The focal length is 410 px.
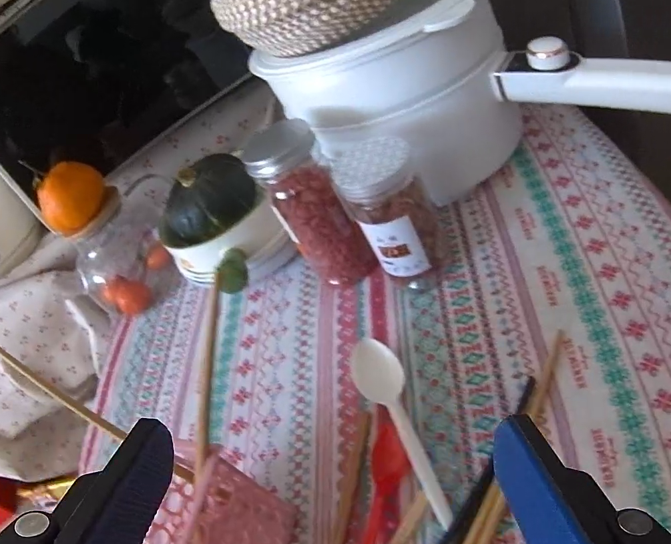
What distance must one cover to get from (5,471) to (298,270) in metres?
0.622

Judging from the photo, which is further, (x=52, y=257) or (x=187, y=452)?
(x=52, y=257)

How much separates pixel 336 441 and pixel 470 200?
25.2 cm

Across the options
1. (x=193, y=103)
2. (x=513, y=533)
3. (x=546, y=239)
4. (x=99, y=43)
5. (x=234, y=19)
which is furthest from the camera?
(x=193, y=103)

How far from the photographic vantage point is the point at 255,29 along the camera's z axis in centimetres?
34.1

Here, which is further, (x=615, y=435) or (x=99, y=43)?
(x=99, y=43)

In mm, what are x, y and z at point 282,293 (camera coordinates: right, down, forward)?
(-51, 21, 466)

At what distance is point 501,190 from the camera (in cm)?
43.4

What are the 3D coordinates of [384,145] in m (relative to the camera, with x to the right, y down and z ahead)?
(0.035, -0.093, 0.346)

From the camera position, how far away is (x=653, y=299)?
293 mm

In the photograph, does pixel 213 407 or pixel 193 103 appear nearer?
pixel 213 407

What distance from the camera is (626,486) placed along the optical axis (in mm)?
224

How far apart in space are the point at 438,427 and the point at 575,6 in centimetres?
45.9

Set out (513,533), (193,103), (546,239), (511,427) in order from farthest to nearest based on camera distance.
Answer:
(193,103)
(546,239)
(513,533)
(511,427)

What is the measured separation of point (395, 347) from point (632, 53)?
40.3cm

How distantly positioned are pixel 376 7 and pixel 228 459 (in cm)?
37.4

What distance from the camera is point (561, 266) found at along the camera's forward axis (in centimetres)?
35.0

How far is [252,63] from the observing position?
42.1cm

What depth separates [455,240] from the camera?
41.8 centimetres

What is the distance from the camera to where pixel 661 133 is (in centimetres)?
49.7

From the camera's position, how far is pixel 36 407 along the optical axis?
2.073 feet

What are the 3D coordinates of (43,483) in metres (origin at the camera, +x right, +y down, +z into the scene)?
(-0.497, 0.356, 0.662)

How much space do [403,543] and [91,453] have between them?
331 millimetres
